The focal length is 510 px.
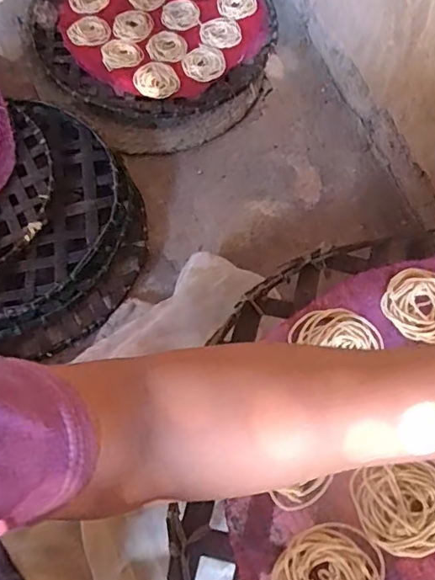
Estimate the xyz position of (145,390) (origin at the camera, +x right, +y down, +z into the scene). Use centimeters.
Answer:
(-3.8, 5.2, 27.4)

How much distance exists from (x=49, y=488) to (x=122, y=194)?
0.532 meters

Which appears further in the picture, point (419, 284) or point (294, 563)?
point (419, 284)

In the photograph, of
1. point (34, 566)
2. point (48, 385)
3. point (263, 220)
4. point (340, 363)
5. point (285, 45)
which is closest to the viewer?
point (48, 385)

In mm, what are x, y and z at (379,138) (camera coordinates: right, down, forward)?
(247, -231, 755)

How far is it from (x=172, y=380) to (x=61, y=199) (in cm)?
49.7

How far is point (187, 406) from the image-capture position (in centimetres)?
27.2

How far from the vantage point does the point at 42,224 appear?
0.684 meters

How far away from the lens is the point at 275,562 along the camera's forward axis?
339mm

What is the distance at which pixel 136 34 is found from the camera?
33.48 inches

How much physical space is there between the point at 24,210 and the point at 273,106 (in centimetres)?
41.8

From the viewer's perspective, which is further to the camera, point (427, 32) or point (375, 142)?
point (375, 142)

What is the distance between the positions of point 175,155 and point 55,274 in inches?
10.40

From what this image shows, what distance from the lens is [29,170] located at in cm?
71.5

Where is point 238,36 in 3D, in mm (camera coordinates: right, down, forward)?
(36, -434, 853)

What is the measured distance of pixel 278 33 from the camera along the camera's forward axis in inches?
33.88

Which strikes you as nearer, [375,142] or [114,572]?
[114,572]

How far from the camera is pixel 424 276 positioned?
40.8 cm

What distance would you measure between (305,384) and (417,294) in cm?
18.6

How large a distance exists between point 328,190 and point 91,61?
437mm

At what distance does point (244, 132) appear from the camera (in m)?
0.797

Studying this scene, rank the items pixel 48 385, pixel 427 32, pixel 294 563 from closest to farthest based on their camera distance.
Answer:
1. pixel 48 385
2. pixel 294 563
3. pixel 427 32

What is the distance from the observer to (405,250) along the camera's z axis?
42.9cm
